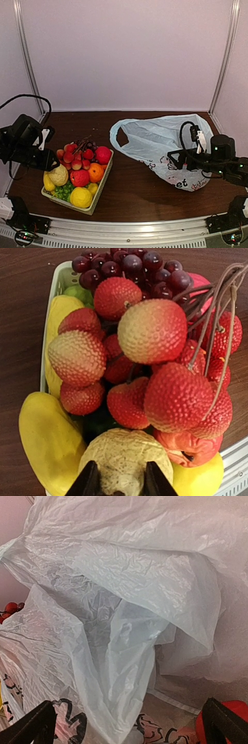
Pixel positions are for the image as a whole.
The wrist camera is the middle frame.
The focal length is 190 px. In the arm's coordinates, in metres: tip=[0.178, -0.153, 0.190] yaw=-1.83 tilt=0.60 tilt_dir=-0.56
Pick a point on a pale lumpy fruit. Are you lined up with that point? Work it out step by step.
Pale lumpy fruit: pixel (124, 456)
Going straight down, the gripper lands at: (122, 469)
Error right in the picture ≈ 0.001 m
Error up in the picture ≈ 0.009 m
Picture right, in the arm's axes = (cos(yaw), sin(yaw)) = (cos(-1.83), sin(-1.83)) = (-0.256, -0.967)
Picture up, in the arm's axes = (-sin(yaw), cos(yaw)) = (0.967, -0.256)
Move = error right × picture right + error up × picture up = 0.001 × (-0.256, -0.967) + 0.009 × (0.967, -0.256) = (0.008, -0.003) m
Goal = tip + move = (0.178, -0.153) + (0.008, -0.003) = (0.186, -0.156) m
Length of the move = √(0.008² + (-0.003)²) = 0.009 m
Lined up (within 0.02 m)? 0.009 < 0.02, so yes
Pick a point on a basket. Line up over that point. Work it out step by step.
Basket: pixel (61, 276)
Going straight down, the gripper lands at: (122, 469)
Error right in the picture ≈ -0.058 m
Error up in the picture ≈ 0.190 m
Picture right, in the arm's axes = (cos(yaw), sin(yaw)) = (cos(-1.83), sin(-1.83)) = (-0.256, -0.967)
Picture up, in the arm's axes = (-sin(yaw), cos(yaw)) = (0.967, -0.256)
Move = error right × picture right + error up × picture up = -0.058 × (-0.256, -0.967) + 0.190 × (0.967, -0.256) = (0.199, 0.007) m
Goal = tip + move = (0.178, -0.153) + (0.199, 0.007) = (0.377, -0.146) m
Length of the move = √(0.199² + 0.007²) = 0.199 m
Lined up already (within 0.02 m)? 0.199 ≥ 0.02, so no
